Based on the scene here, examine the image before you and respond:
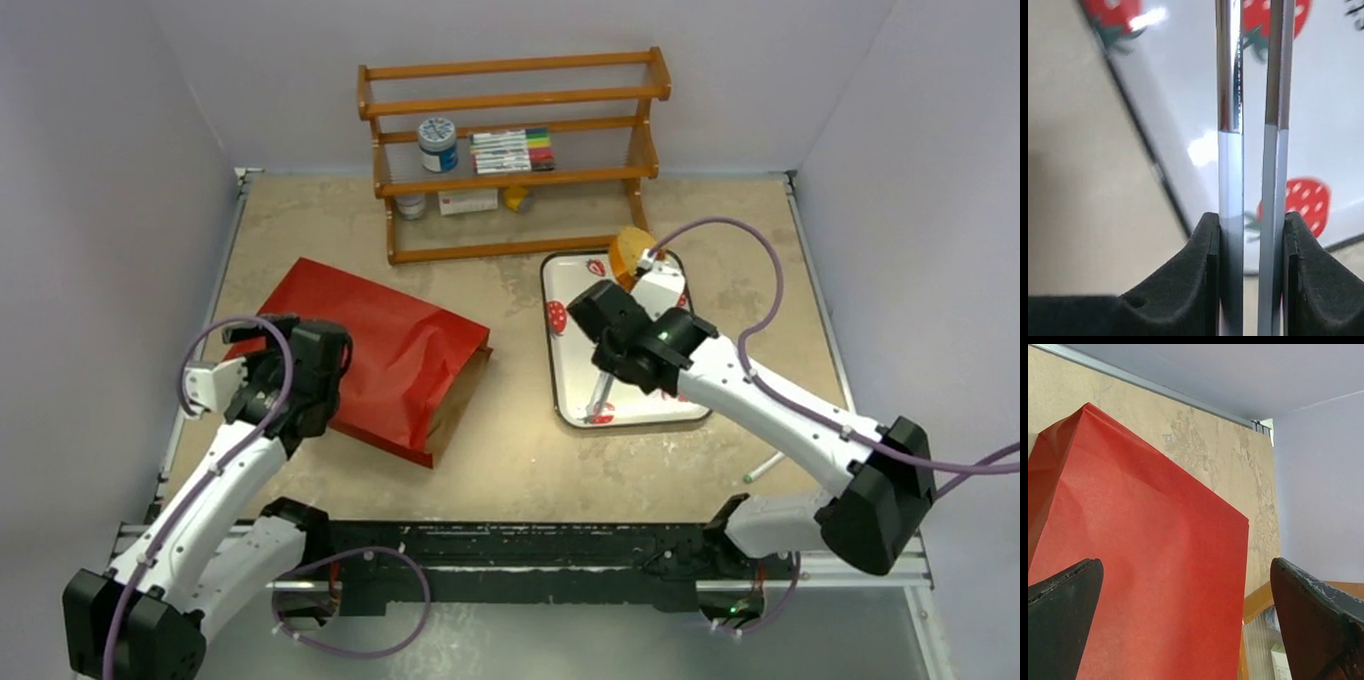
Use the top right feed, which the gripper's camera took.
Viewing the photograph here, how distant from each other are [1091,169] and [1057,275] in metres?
0.090

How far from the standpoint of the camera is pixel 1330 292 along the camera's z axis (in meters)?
0.077

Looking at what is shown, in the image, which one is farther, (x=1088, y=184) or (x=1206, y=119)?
(x=1088, y=184)

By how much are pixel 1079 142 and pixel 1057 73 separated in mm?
51

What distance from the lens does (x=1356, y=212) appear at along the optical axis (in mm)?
269

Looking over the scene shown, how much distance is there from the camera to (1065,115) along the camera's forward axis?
31.9 cm

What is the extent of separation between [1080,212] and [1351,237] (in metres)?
0.197

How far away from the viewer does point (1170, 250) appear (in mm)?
314

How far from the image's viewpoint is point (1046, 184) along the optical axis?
33.2cm

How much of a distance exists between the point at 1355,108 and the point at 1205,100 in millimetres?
99

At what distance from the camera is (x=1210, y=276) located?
0.330 ft

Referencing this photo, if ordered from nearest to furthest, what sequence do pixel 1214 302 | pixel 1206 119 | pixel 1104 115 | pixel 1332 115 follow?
1. pixel 1214 302
2. pixel 1332 115
3. pixel 1206 119
4. pixel 1104 115

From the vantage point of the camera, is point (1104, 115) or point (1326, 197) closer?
point (1326, 197)

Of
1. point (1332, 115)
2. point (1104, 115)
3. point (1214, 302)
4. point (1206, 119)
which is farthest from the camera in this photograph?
point (1104, 115)

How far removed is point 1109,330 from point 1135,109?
264 mm

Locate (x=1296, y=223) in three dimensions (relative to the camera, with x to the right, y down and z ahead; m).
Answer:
(0.031, 0.017, 0.127)

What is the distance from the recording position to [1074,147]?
1.054 feet

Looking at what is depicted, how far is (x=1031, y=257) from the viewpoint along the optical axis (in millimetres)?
346

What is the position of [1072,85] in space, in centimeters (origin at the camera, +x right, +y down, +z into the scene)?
(-8.5, -5.7, 31.4)

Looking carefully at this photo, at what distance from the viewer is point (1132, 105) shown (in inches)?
11.76

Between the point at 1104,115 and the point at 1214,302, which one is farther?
the point at 1104,115

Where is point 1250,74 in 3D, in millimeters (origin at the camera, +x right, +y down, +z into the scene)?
(36, -61, 275)

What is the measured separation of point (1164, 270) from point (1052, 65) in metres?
0.258
